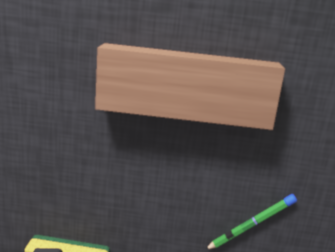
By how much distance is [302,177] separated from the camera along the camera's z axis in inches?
14.17

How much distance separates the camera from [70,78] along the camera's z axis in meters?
0.35

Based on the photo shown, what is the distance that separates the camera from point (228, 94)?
31.8cm

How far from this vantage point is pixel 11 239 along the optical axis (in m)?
0.40

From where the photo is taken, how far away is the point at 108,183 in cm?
37.4

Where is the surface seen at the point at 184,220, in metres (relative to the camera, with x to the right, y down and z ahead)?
(0.015, 0.085, 0.380)

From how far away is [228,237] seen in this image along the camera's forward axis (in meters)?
0.37

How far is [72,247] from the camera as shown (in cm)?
38.3

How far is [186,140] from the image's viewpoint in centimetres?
35.7

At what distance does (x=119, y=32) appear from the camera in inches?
13.19
